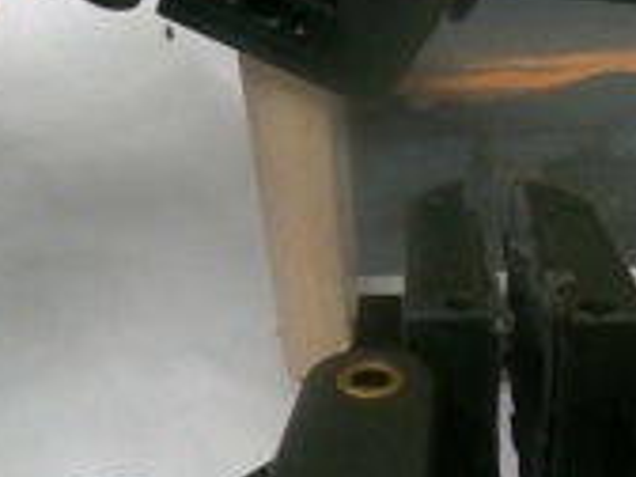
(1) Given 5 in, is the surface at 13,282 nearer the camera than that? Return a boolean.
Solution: false
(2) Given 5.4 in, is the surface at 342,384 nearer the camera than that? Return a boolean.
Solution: true
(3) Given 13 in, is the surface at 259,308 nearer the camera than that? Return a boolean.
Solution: true
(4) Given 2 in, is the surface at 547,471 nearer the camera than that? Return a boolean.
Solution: false
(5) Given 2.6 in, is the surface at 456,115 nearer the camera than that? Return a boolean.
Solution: false
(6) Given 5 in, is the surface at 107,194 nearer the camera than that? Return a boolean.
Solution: false
